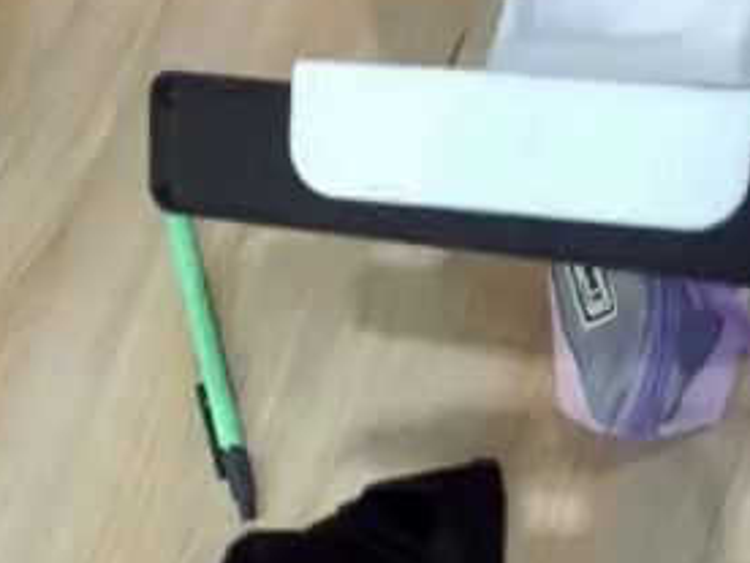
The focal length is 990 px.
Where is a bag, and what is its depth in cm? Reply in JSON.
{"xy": [656, 335], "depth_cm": 34.8}
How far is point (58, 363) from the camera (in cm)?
44.7
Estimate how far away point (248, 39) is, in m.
0.456
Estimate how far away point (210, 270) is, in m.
0.446
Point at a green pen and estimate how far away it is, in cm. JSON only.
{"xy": [216, 395], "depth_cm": 43.2}
